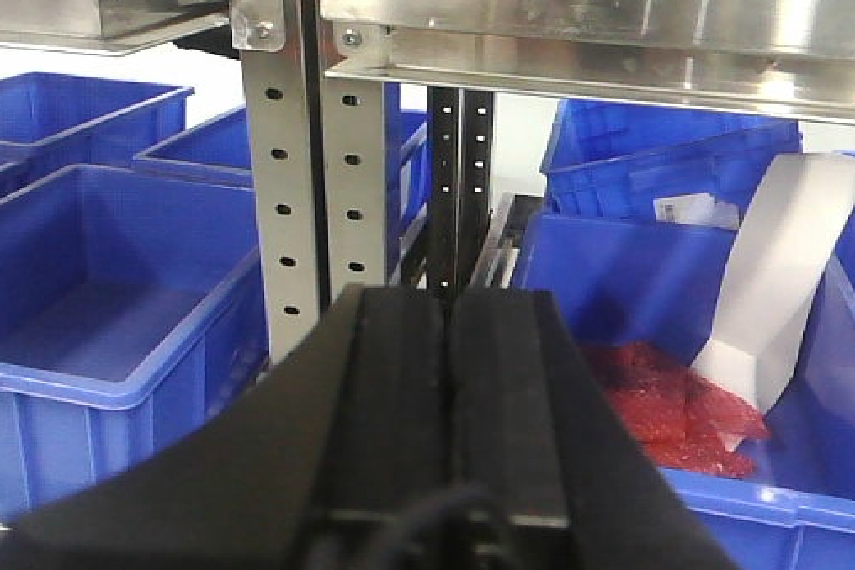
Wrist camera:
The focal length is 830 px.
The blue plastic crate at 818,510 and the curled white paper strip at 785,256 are thirty-five centimetres apart.
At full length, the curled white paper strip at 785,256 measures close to twenty-eight centimetres.
